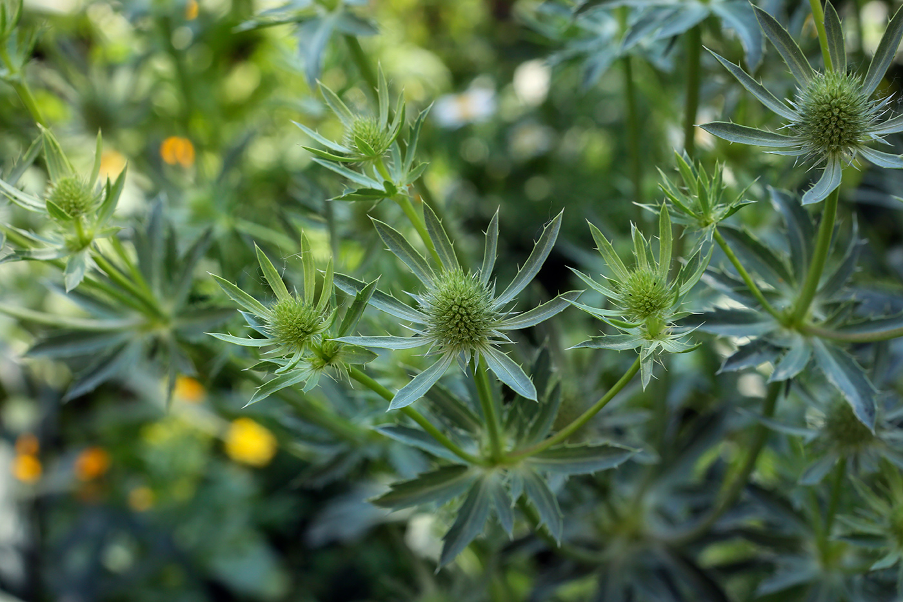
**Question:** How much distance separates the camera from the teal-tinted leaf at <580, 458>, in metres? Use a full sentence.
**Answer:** Seen from the camera, the teal-tinted leaf at <580, 458> lies at a depth of 0.212 metres.

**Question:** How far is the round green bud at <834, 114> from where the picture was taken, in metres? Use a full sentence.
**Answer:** The round green bud at <834, 114> has a depth from the camera of 0.182 metres.

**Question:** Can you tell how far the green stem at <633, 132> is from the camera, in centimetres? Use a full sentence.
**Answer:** From the lens, the green stem at <633, 132> is about 27.5 centimetres away.

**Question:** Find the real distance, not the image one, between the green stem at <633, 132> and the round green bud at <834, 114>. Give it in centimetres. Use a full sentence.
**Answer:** A string stretched from the green stem at <633, 132> to the round green bud at <834, 114> would measure 9.6 centimetres.

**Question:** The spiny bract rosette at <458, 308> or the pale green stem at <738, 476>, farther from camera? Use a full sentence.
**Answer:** In this photo, of the spiny bract rosette at <458, 308> and the pale green stem at <738, 476>, the more distant one is the pale green stem.

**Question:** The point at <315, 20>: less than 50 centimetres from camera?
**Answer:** yes

